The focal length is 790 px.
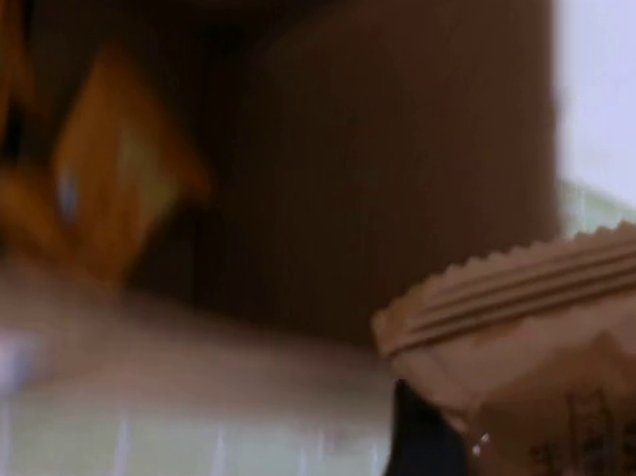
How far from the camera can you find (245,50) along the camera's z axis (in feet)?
1.118

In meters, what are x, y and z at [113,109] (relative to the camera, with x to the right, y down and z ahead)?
(-0.081, -0.051, 0.314)

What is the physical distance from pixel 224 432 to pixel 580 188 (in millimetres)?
353

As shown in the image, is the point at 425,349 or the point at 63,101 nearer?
the point at 425,349

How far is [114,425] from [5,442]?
44mm

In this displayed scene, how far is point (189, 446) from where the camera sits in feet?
1.139

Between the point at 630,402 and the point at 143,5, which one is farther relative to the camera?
the point at 143,5

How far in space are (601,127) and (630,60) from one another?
77 millimetres

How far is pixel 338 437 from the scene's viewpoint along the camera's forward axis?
40.2 cm

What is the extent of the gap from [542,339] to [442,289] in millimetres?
15

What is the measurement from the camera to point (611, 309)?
0.106 m

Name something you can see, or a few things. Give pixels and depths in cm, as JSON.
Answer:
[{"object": "snack packet", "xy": [580, 356], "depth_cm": 10.6}]

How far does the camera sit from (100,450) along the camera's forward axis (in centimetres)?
32.2

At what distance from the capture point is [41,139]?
31.4 centimetres

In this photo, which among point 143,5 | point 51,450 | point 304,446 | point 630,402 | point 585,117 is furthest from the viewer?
point 585,117

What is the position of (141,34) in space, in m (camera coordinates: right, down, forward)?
(-0.078, -0.090, 0.351)

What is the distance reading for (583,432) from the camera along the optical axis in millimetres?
107

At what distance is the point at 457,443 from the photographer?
93mm
